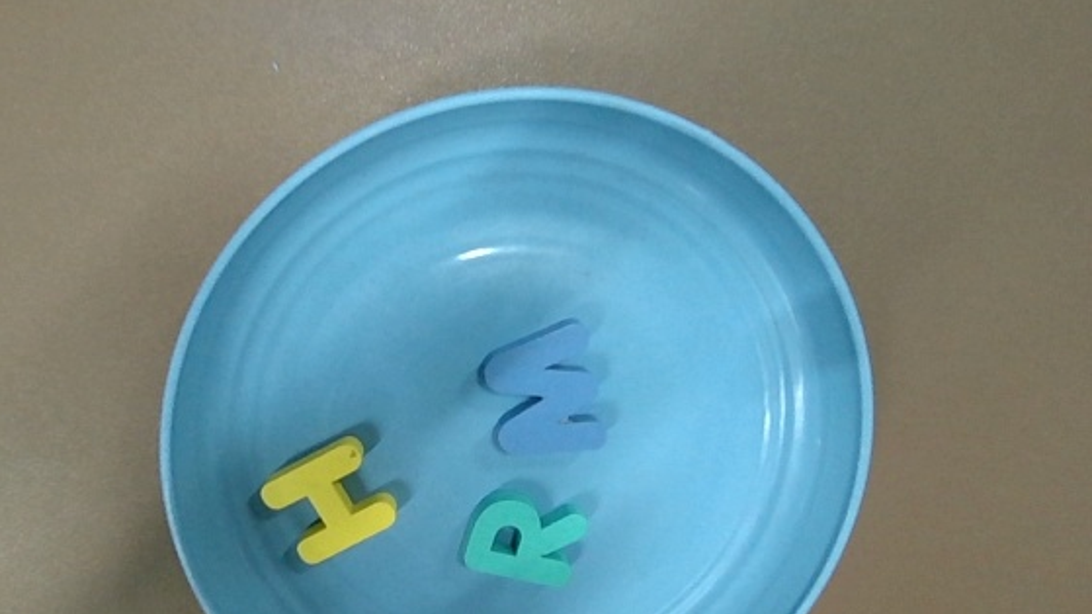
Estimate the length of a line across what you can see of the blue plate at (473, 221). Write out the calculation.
Actual size ≈ 19.3 cm
Edges: (198, 597), (832, 258)
Size in pixels = √((832 − 198)² + (597 − 258)²) = 719 px
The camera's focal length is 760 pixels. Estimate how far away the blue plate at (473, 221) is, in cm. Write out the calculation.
Distance from the camera = focal length × actual size ÷ size in pixels = 760 × 19.3 ÷ 719 = 20.4 cm
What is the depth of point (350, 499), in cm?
22.4
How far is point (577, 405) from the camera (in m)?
0.218
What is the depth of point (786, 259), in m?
0.206
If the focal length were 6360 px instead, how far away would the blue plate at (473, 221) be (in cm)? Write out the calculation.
Distance from the camera = focal length × actual size ÷ size in pixels = 6360 × 19.3 ÷ 719 = 170.7 cm
